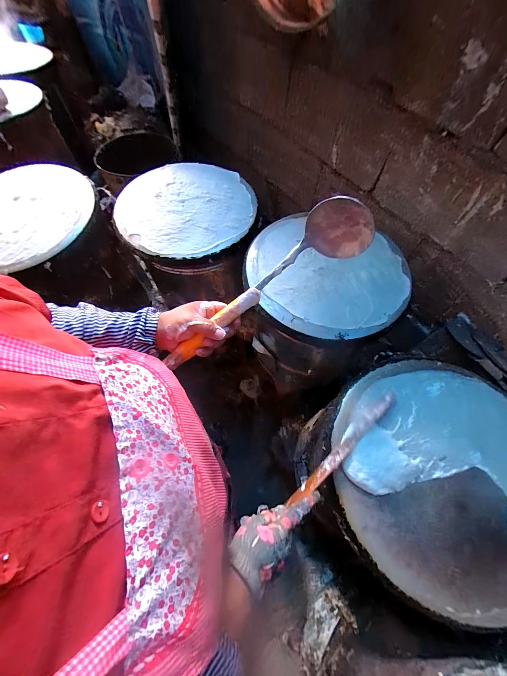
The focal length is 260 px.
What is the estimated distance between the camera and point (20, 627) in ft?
0.39

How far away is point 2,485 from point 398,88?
90.4cm

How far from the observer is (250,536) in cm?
33.7

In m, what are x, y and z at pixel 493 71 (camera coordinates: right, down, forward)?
(0.415, -0.461, 0.441)

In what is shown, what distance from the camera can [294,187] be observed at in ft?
3.39

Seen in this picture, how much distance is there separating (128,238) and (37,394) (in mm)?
577

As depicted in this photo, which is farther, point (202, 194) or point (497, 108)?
point (202, 194)

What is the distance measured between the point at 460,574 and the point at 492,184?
0.69 m

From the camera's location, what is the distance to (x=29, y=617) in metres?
0.12

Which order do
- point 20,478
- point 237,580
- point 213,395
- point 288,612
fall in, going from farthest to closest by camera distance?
point 213,395 > point 288,612 > point 237,580 > point 20,478

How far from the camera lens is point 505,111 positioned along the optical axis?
0.45m

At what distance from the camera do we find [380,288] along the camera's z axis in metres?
0.57

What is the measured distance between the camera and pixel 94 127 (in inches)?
48.86

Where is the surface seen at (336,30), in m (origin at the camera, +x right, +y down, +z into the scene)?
(0.179, -0.664, 0.551)

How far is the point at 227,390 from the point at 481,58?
1329 mm

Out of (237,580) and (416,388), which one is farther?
(416,388)

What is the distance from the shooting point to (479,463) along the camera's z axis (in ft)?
1.34

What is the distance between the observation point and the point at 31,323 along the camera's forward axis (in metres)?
0.21

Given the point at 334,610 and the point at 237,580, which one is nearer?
the point at 237,580

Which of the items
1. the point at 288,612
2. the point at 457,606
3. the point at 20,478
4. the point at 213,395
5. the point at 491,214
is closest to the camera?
the point at 20,478

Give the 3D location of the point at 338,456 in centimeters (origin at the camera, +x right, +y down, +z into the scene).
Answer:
(13.9, 19.2, 41.5)

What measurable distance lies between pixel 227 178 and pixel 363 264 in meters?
0.48

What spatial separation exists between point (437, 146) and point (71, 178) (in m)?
0.94
